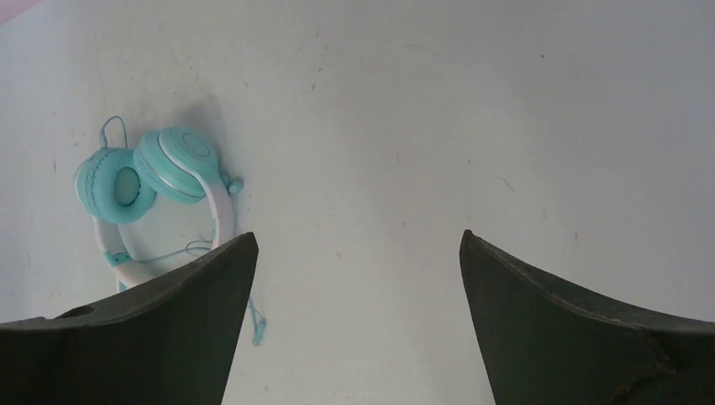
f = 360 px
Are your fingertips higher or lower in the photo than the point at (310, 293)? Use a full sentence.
In the photo, the fingertips appear higher than the point at (310, 293).
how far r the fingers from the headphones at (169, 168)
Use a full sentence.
The straight-line distance between the gripper tips and the headphones at (169, 168) is 29.4 cm.
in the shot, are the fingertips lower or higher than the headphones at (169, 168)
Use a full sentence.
The fingertips are lower in the shot.
